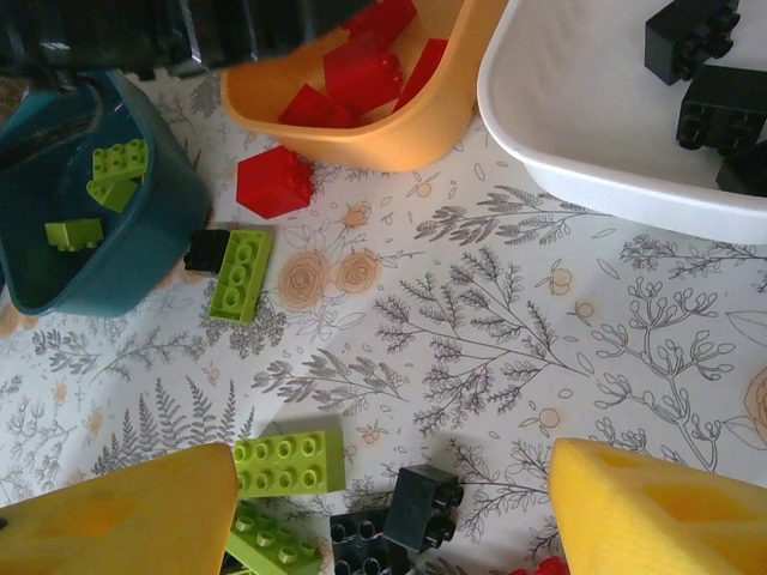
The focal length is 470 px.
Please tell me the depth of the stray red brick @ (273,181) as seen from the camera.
30.3cm
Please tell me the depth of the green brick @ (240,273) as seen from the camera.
32.7cm
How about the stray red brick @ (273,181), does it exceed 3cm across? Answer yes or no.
yes
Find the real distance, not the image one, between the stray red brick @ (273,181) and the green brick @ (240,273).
7.0cm
